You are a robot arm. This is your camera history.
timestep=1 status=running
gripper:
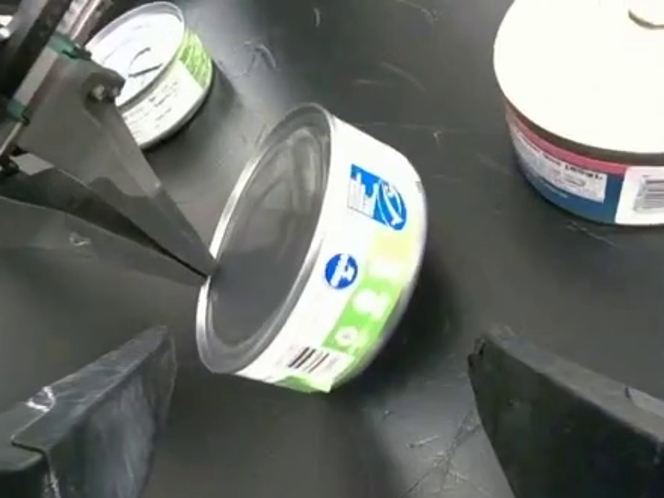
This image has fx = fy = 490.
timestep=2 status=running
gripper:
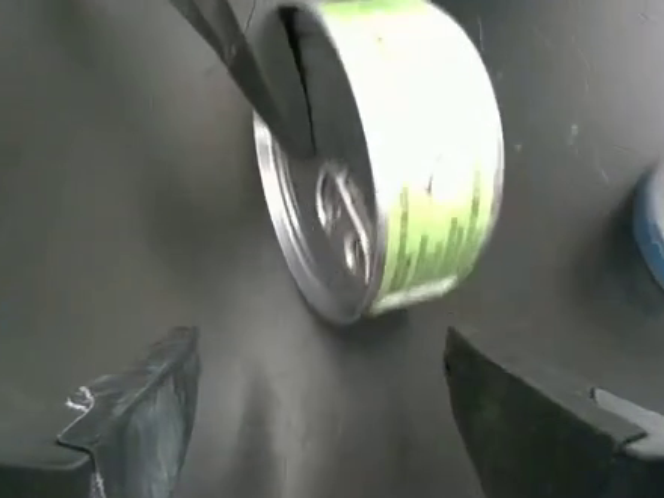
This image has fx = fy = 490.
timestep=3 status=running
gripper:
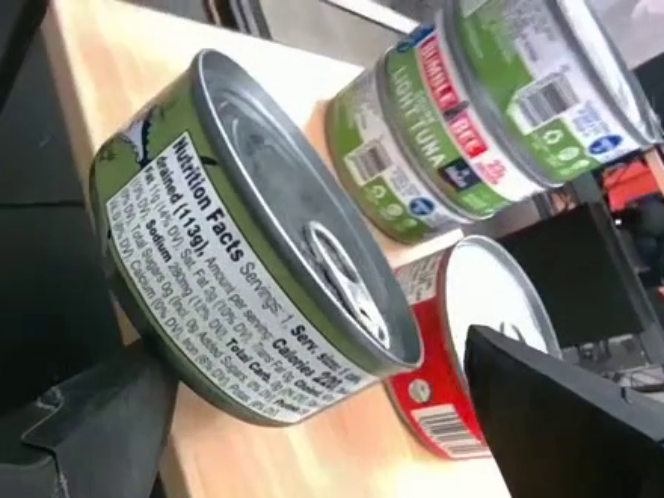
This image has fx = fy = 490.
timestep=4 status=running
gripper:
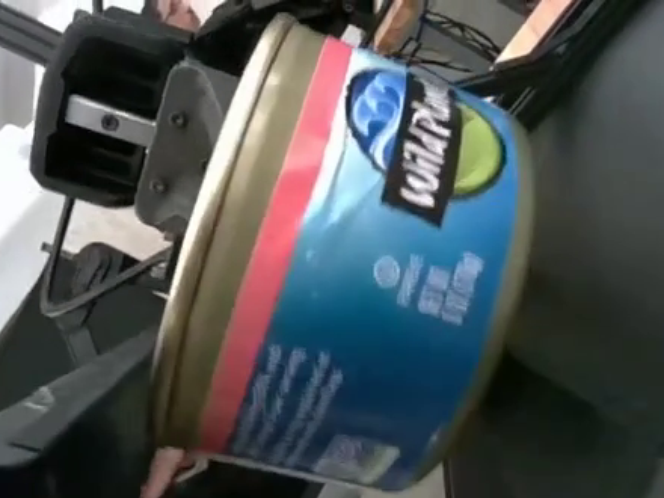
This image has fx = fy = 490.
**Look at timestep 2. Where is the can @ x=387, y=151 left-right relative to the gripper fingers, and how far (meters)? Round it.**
Right by 0.01 m.

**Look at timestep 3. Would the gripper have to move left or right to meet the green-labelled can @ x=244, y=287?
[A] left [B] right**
A

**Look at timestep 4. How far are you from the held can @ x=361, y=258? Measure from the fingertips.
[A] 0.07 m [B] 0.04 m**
B

